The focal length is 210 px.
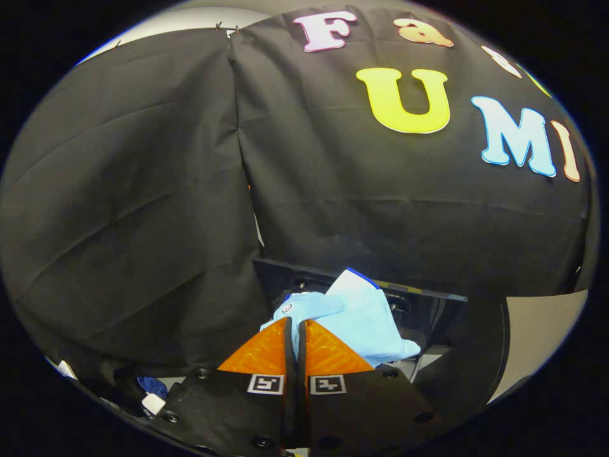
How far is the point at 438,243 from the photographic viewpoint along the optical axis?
66.9 centimetres

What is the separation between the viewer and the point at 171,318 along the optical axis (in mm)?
618

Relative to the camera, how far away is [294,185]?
76.3 cm

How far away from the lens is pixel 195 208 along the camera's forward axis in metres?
0.638

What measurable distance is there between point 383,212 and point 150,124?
0.884m

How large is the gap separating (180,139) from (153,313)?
716 millimetres

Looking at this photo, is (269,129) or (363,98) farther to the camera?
(269,129)

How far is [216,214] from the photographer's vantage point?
2.281ft

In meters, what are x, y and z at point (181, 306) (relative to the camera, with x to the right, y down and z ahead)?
(-0.474, 0.343, 0.648)

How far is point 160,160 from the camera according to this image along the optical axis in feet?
1.681

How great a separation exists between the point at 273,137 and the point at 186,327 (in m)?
0.927

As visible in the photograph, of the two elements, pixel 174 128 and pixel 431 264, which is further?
pixel 431 264

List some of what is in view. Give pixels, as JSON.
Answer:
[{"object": "light blue garment", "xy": [362, 311]}]

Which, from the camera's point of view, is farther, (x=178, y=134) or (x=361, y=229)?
(x=361, y=229)

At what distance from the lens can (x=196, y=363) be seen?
27.77 inches

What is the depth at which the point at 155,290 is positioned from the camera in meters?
0.562

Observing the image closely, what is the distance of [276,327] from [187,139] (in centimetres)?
71.4

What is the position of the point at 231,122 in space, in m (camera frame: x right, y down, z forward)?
(-0.268, -0.462, 0.652)
